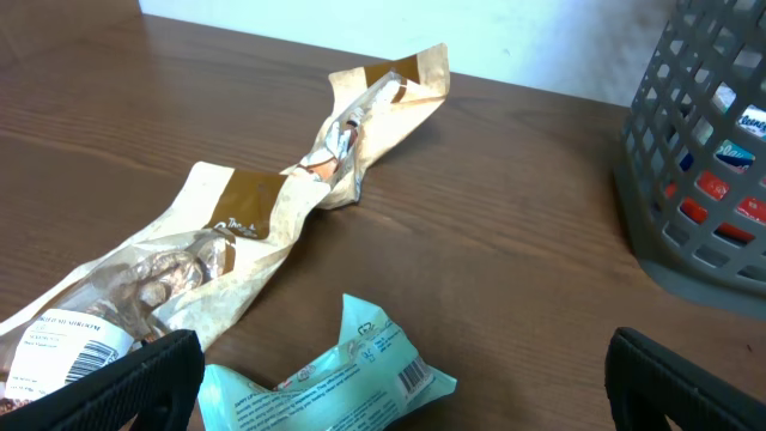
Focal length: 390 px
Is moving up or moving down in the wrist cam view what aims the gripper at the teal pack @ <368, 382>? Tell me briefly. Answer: Down, as the camera sees it.
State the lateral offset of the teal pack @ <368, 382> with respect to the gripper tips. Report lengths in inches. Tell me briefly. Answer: Roughly 0.3 inches to the left.
